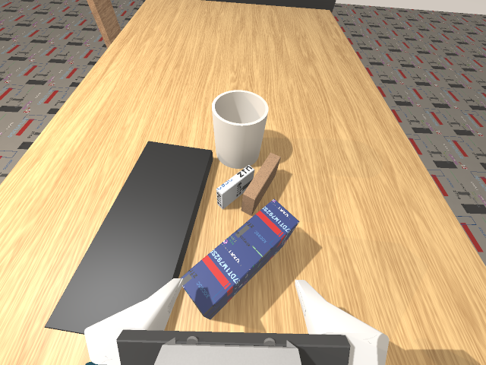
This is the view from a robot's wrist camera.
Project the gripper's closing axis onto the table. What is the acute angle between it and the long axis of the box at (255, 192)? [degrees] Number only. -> 62
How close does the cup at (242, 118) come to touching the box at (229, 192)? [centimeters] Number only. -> 2.5
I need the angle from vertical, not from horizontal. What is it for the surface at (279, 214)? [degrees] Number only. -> 90
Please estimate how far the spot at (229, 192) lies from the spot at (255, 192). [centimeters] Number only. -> 3.5
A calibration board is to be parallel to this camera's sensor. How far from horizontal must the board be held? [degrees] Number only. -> 35
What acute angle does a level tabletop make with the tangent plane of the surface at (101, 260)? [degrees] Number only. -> 0
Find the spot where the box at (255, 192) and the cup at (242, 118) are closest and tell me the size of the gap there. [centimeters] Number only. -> 2.3
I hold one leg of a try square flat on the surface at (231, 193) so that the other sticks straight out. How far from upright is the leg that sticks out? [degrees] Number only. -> 90
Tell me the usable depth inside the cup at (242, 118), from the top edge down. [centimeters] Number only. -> 8.7
